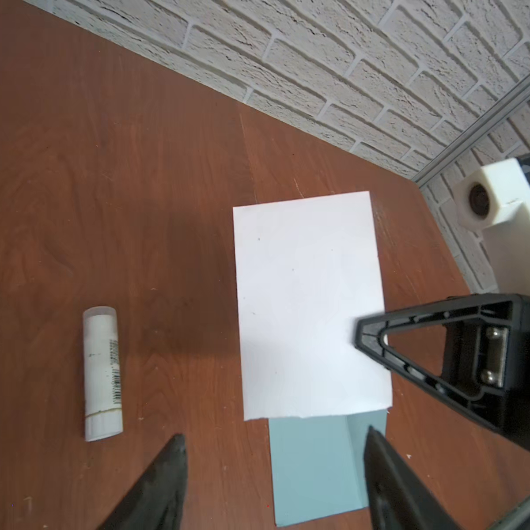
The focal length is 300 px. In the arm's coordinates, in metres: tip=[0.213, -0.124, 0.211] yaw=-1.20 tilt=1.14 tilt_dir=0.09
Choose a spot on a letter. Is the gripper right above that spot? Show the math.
Letter: at (306, 298)
Spot straight below the gripper: (143, 478)
Offset right in the picture ≈ 0.038 m
Offset up in the picture ≈ 0.075 m
Picture right, in the arm's axes = (cos(yaw), sin(yaw)) = (cos(-1.20), sin(-1.20)) = (0.362, -0.932)
Picture up, in the arm's axes = (-sin(yaw), cos(yaw)) = (0.932, 0.362)
Move = offset right × picture right + offset up × picture up = 0.038 × (0.362, -0.932) + 0.075 × (0.932, 0.362) = (0.084, -0.008) m
Target = tip + move = (0.213, -0.124) + (0.084, -0.008) = (0.297, -0.132) m
Length of the move = √(0.084² + (-0.008)²) = 0.084 m
Lined up (within 0.02 m)? 0.084 ≥ 0.02, so no
